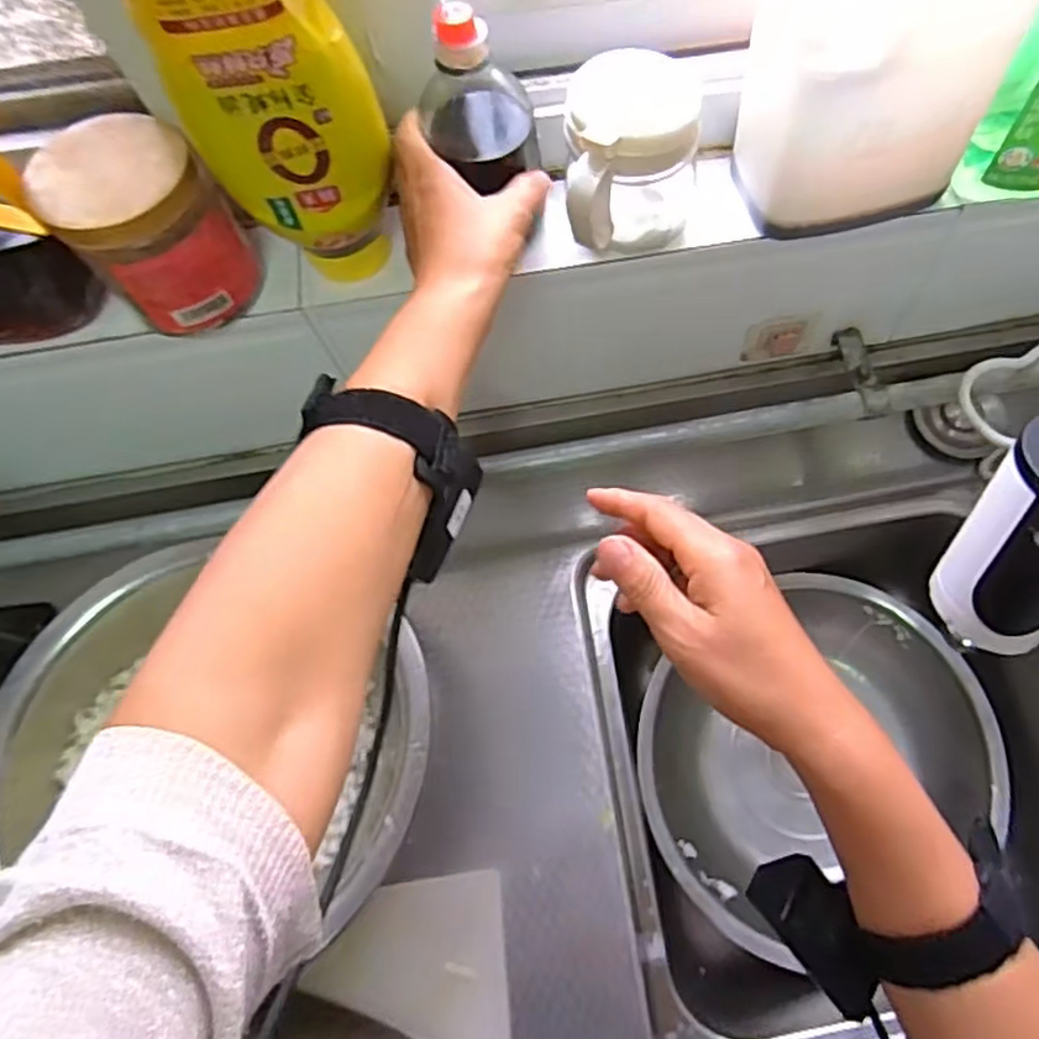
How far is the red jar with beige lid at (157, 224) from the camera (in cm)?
47.1
